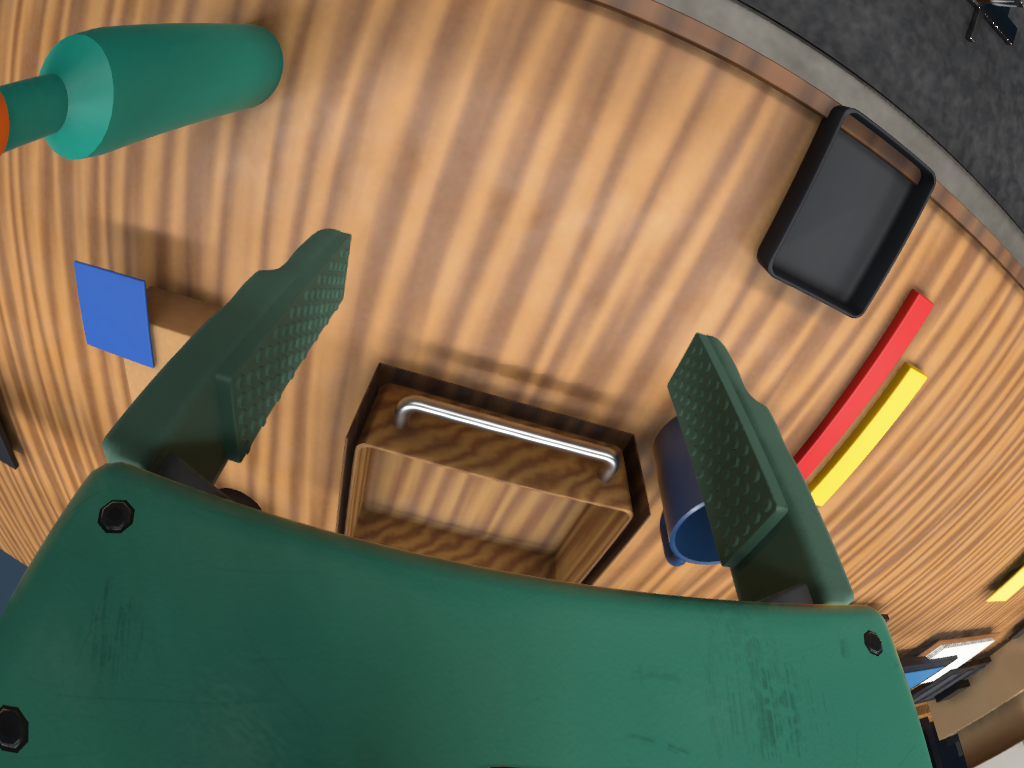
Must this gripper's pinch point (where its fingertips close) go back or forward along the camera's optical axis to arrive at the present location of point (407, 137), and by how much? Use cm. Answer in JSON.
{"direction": "forward", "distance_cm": 14.0}

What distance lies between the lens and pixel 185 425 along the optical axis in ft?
0.22

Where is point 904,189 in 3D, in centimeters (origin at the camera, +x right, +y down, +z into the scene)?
(28.9, -14.3, 27.0)

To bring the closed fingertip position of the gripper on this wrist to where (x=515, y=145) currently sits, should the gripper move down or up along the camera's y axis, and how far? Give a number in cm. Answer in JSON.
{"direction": "up", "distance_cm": 12.7}

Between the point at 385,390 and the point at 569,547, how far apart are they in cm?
23.2

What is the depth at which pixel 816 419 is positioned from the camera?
402mm

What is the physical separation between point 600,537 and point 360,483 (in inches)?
8.05

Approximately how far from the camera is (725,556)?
4.03 inches

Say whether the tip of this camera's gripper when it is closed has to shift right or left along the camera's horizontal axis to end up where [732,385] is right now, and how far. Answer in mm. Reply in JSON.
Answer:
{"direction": "right", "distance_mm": 56}

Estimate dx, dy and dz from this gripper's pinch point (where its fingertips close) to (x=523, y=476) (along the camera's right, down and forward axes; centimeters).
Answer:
(0.5, 8.6, 20.4)

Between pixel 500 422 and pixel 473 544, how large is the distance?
0.19 m

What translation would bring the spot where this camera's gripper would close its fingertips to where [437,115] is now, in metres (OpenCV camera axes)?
(-0.049, -0.145, 0.131)

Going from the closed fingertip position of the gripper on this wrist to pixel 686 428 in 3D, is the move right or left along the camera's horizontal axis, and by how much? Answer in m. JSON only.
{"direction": "right", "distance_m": 0.047}

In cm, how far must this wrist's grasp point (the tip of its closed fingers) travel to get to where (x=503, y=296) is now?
20.8

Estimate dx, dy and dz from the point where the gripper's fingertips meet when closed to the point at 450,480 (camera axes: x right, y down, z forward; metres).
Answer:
(-0.058, 0.108, 0.300)

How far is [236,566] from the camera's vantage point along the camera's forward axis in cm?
4.0

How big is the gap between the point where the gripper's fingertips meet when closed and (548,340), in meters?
0.23

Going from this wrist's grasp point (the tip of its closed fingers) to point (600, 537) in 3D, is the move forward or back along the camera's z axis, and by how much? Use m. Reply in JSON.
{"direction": "forward", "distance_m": 0.255}

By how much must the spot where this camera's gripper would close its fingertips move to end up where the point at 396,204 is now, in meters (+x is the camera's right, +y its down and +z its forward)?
(-0.079, -0.098, 0.166)

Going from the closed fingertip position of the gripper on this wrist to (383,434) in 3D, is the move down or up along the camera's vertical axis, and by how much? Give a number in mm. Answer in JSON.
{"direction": "down", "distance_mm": 55}
